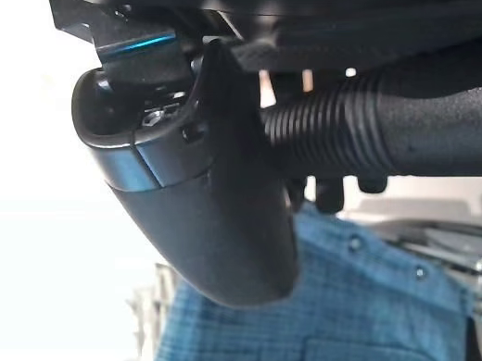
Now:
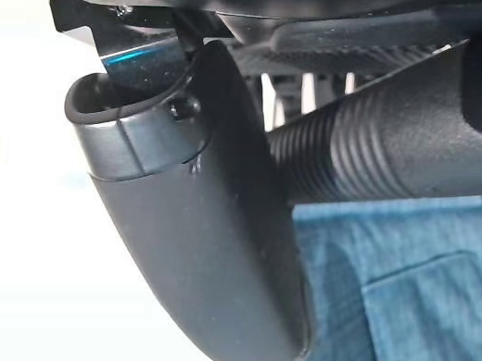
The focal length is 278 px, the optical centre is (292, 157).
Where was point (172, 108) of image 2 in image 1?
moved
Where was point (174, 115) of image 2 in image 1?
moved
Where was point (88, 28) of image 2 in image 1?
on the gripper
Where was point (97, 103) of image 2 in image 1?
on the gripper
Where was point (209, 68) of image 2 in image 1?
on the gripper
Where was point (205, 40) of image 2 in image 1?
on the gripper
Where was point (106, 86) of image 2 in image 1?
on the gripper
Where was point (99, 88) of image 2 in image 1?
on the gripper
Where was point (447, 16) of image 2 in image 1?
on the gripper
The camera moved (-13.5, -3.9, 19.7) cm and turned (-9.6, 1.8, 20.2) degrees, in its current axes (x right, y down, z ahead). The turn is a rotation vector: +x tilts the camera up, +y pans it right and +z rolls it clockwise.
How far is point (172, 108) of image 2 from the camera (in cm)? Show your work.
Match in image 1: it moved, so can't triangulate
Depth by eye ≈ 5.5 cm
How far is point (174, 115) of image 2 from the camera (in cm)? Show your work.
Match in image 1: it moved, so can't triangulate
Depth by eye ≈ 5.5 cm
